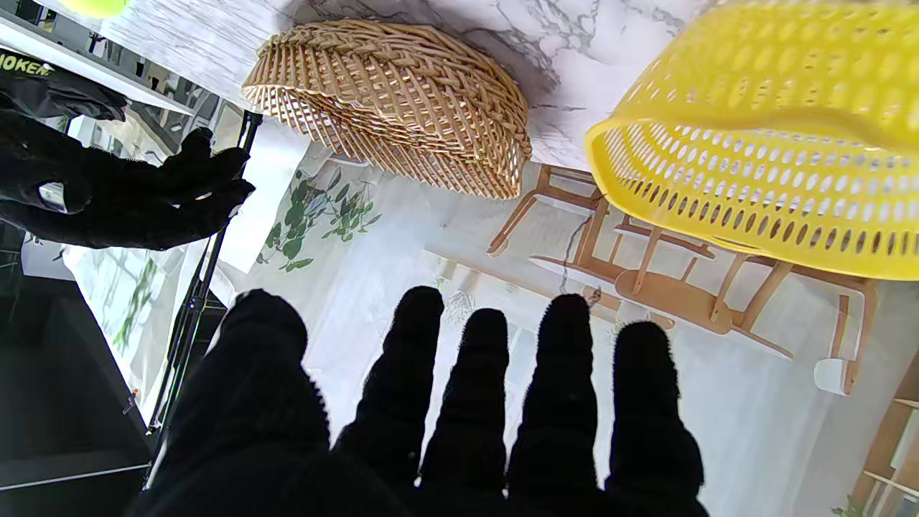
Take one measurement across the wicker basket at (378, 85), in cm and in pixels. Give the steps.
Real span ≈ 24.1 cm
Edges: (262, 47), (529, 140)
Apparent span = √((529 - 262)² + (140 - 47)²) = 283 px
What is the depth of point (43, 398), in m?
2.317
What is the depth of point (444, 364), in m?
0.759
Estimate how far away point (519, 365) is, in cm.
69.4
